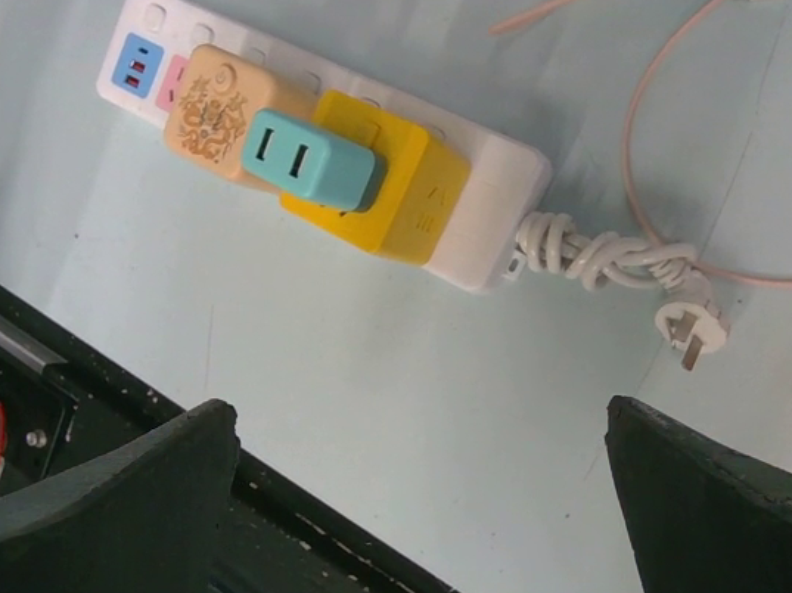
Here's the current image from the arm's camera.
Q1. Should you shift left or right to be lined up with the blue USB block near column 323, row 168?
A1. left

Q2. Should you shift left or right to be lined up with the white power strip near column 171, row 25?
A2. left

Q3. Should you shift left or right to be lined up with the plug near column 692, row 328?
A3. right

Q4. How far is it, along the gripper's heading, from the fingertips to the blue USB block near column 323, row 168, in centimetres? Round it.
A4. approx. 12cm

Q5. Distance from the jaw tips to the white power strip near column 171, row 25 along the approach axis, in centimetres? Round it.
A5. approx. 32cm

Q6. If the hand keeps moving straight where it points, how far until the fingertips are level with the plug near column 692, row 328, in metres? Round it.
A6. approx. 0.11m

